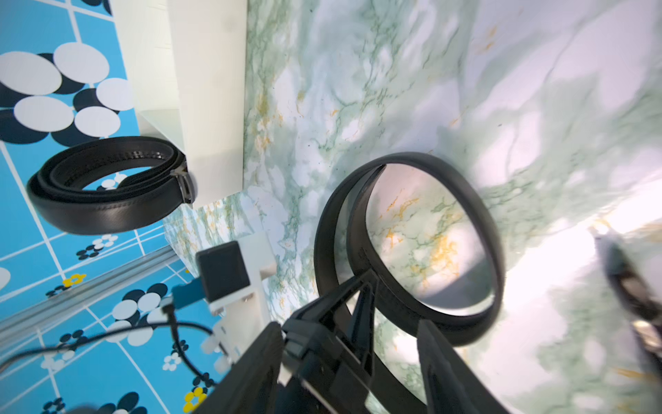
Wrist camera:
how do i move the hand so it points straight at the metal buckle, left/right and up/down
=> Jog 0.184 m left and 0.001 m up.
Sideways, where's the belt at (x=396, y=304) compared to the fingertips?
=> 0.049 m right to line up with the belt at (x=396, y=304).
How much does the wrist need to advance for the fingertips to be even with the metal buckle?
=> Approximately 0.179 m.
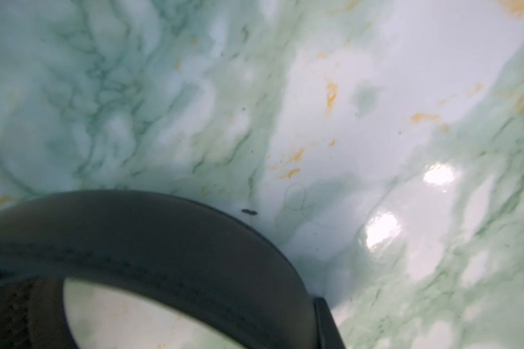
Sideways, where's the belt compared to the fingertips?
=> 0.007 m left to line up with the belt.
